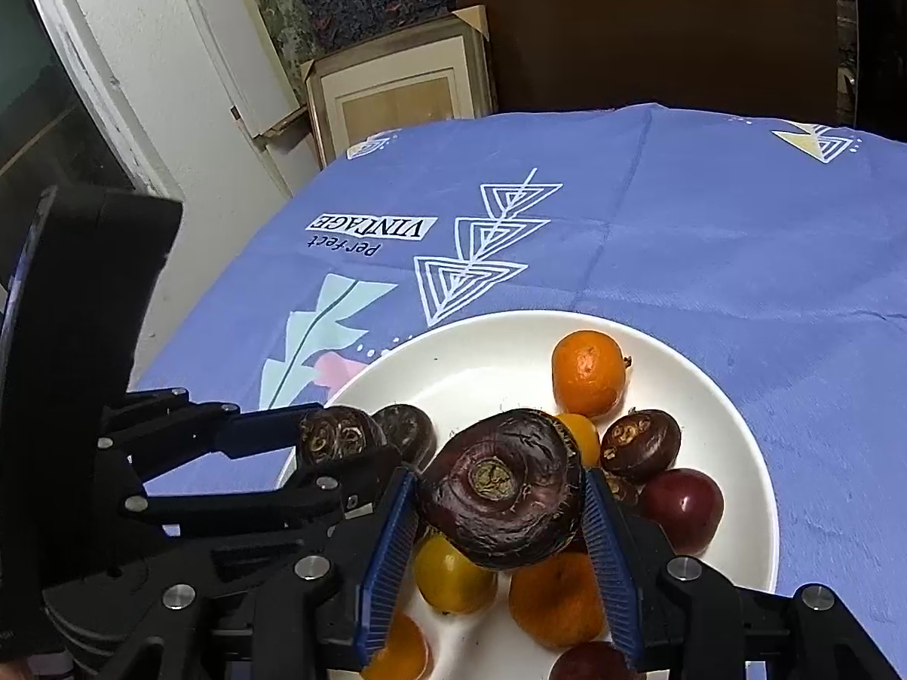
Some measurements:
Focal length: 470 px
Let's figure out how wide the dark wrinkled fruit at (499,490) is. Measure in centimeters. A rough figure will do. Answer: It measures about 4 centimeters.
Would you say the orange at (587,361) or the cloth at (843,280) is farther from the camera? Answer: the cloth
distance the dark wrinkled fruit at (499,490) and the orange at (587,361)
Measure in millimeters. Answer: It's about 123 millimeters.
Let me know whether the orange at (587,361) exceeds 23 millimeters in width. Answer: Yes.
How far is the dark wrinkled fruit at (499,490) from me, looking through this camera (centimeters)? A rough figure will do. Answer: The dark wrinkled fruit at (499,490) sits about 11 centimeters away.
